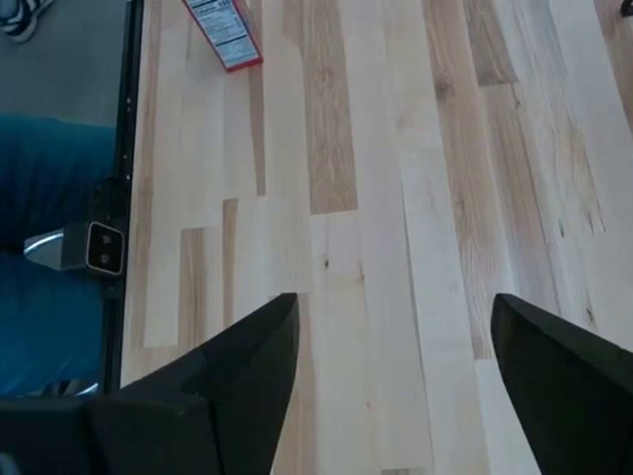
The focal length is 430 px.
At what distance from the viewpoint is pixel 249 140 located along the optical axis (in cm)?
45.1

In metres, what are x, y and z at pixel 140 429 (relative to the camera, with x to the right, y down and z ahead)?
(-0.018, 0.019, 0.045)

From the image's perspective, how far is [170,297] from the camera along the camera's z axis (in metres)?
0.420

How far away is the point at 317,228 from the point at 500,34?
0.916 feet

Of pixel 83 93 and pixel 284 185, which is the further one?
pixel 83 93

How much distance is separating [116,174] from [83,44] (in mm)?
1480

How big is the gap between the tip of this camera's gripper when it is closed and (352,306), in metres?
0.280

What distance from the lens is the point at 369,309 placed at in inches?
14.98

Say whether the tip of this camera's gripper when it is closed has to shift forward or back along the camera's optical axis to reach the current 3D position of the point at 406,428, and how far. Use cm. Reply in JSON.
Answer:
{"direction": "forward", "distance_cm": 24.1}

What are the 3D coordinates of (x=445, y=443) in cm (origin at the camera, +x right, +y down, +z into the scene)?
(10.6, 17.0, 33.9)

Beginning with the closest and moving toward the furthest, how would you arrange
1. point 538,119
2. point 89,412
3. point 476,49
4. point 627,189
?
point 89,412 < point 627,189 < point 538,119 < point 476,49

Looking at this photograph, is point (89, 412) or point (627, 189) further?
point (627, 189)

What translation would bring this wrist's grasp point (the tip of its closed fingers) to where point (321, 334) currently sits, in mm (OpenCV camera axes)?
(-16, 68, 276)

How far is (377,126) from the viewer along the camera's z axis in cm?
42.7

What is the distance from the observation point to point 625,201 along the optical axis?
0.359 metres

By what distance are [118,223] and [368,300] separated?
26.5 cm

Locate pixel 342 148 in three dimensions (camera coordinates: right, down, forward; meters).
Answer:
(0.027, -0.089, 0.428)

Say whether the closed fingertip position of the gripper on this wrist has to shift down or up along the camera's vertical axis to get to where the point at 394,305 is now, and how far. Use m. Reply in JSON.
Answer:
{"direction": "down", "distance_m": 0.042}

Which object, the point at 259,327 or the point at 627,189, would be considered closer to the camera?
the point at 259,327

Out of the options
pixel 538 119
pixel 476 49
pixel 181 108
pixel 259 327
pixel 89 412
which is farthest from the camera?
pixel 181 108

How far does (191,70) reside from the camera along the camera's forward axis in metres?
0.489

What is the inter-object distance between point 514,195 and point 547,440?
0.344 m

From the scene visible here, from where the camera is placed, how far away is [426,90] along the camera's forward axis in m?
0.427

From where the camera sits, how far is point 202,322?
16.05 inches

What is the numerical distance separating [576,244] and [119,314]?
42.9 centimetres

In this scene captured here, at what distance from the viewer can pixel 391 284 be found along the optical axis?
38.2 centimetres

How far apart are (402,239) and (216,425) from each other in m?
0.344
